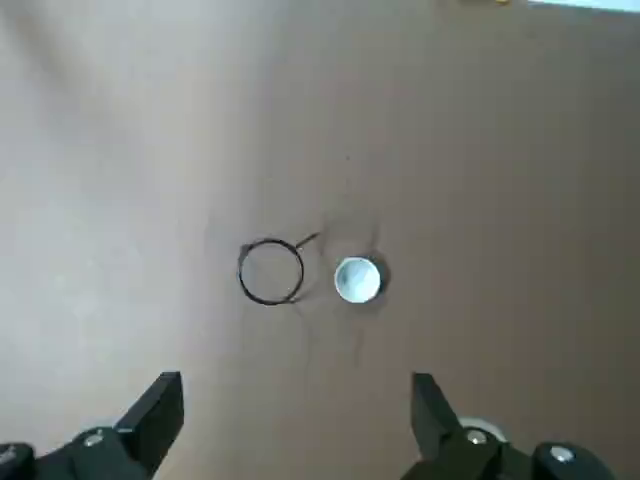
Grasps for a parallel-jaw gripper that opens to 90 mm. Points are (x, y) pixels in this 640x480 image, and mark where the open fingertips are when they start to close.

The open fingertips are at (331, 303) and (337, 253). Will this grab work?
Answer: No

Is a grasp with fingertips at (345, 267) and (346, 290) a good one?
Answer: No

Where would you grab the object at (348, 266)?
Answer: [[331, 292], [382, 265]]

